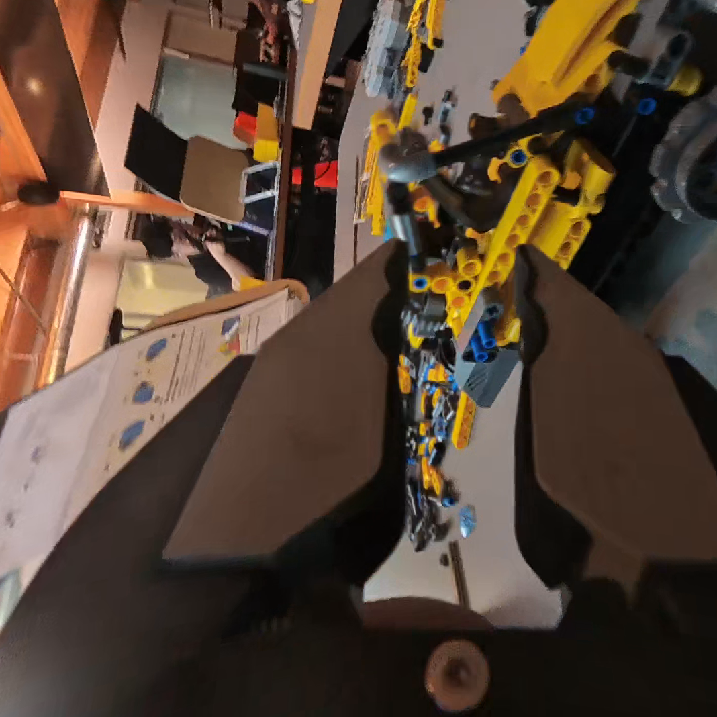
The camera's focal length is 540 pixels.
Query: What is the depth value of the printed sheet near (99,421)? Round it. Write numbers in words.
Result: Seventy-one centimetres
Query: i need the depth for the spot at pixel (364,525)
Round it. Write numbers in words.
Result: Seven centimetres
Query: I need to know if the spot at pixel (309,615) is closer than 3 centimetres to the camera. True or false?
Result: False
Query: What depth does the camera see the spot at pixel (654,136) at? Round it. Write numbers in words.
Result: Fourteen centimetres
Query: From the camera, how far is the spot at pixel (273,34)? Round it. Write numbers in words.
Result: Four hundred thirty-six centimetres
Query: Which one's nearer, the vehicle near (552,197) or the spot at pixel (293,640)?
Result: The spot at pixel (293,640)
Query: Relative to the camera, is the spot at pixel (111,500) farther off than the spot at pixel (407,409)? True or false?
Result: False
